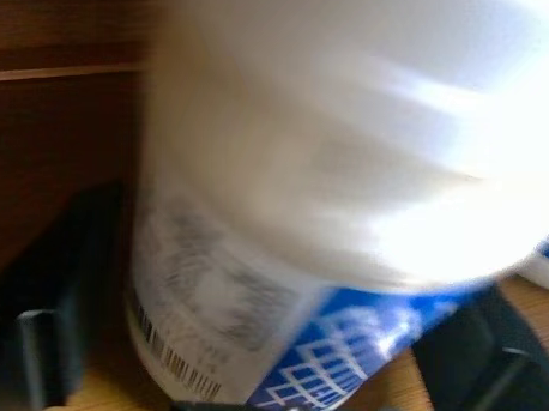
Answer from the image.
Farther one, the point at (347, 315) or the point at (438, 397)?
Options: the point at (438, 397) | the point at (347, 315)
the point at (438, 397)
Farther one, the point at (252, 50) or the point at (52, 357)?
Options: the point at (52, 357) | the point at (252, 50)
the point at (52, 357)
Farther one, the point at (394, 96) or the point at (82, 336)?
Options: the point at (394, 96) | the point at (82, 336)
the point at (82, 336)
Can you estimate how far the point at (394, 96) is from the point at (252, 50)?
1.6 cm
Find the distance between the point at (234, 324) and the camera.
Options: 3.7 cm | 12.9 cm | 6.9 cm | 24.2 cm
6.9 cm
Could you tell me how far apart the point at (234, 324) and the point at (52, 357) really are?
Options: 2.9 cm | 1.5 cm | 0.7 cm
2.9 cm
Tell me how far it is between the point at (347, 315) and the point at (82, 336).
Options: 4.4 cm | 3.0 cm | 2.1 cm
4.4 cm
